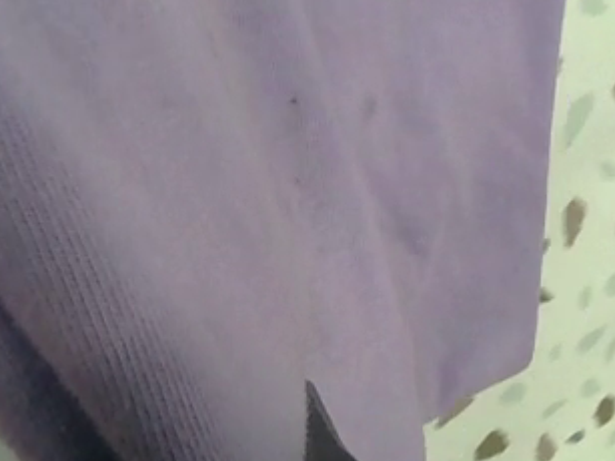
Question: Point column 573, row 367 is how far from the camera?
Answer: 34.2 cm

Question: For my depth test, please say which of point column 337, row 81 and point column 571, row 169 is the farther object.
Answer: point column 571, row 169

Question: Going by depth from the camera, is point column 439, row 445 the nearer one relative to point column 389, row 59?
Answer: no

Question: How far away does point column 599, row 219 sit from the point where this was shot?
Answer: 31.1 cm

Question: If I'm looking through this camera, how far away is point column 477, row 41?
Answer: 23.3 cm

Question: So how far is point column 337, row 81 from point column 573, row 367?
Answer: 20.0 cm

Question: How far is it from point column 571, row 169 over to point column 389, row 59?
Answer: 10.8 cm

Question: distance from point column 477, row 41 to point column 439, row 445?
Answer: 16.0 cm

